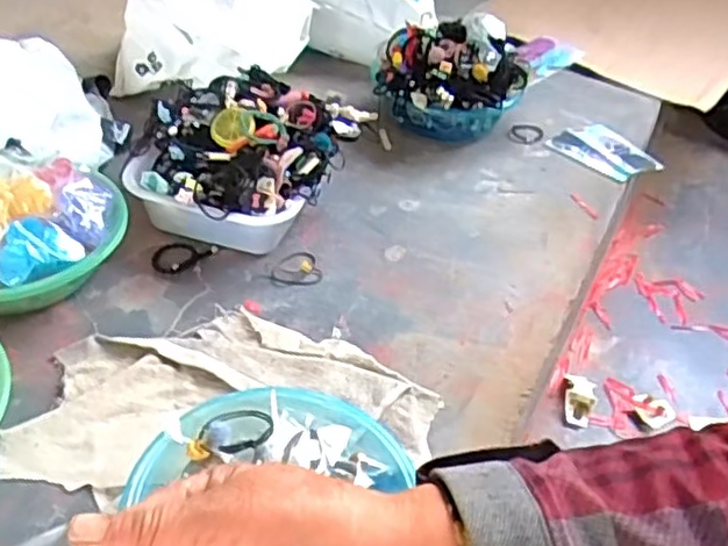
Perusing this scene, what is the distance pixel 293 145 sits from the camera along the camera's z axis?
88.5 centimetres

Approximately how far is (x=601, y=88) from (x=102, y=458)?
1031 millimetres

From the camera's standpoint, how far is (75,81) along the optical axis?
3.468 feet

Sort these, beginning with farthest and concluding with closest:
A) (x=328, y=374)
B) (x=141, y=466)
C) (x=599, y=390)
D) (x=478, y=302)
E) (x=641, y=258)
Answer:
(x=641, y=258)
(x=599, y=390)
(x=478, y=302)
(x=328, y=374)
(x=141, y=466)

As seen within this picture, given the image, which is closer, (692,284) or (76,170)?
(76,170)

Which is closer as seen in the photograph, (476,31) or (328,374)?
(328,374)

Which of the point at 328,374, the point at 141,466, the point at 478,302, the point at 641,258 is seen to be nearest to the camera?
the point at 141,466

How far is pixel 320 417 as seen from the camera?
2.077ft

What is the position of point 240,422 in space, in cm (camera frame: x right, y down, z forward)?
(-10.1, 12.1, 61.2)

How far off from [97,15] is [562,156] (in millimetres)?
919

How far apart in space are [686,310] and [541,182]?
1.104 feet

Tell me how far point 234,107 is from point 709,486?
736mm

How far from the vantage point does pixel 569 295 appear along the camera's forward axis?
897 mm

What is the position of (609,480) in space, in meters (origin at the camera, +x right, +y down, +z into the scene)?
(0.094, 0.079, 0.287)

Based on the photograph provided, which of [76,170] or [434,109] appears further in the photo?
[434,109]

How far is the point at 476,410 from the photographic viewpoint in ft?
2.467

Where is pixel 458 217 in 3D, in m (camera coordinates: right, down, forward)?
(0.125, -0.073, 0.994)

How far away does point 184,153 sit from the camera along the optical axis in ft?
2.906

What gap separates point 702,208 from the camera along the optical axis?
1401 mm

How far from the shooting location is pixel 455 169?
1090 millimetres

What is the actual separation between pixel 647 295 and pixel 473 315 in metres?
0.493

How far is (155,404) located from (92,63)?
0.762 m

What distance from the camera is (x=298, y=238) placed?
927 mm
